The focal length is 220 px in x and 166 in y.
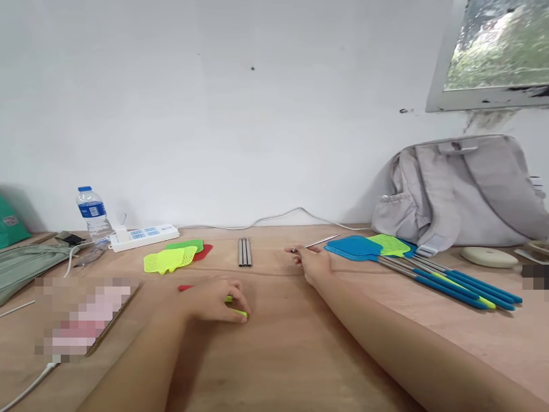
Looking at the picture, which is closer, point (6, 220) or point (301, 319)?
point (301, 319)

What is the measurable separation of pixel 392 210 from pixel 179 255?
58.2 cm

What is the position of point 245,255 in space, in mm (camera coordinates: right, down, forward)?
(-76, 164, 540)

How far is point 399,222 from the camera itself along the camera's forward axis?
663mm

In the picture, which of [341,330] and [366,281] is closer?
[341,330]

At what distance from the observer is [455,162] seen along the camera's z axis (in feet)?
2.343

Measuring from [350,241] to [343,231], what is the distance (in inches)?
4.09

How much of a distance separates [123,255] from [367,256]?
0.618 metres

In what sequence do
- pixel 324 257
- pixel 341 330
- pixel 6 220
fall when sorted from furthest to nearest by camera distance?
pixel 6 220
pixel 324 257
pixel 341 330

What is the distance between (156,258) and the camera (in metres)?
0.492

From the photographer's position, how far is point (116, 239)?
0.531 meters

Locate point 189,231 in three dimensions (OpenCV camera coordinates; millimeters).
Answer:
(-290, 116, 692)

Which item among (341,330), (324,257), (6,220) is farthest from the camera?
(6,220)

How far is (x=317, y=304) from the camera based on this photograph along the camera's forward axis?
0.398 m

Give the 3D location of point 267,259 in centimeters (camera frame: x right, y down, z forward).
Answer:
(-2.0, 16.9, 53.3)

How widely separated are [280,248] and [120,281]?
15.64 inches

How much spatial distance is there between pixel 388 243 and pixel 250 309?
428mm

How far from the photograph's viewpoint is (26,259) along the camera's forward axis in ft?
1.292

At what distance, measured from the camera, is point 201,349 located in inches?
11.05

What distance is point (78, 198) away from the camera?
50.1cm

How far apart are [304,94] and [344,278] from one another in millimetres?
601

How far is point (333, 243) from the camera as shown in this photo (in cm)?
64.0
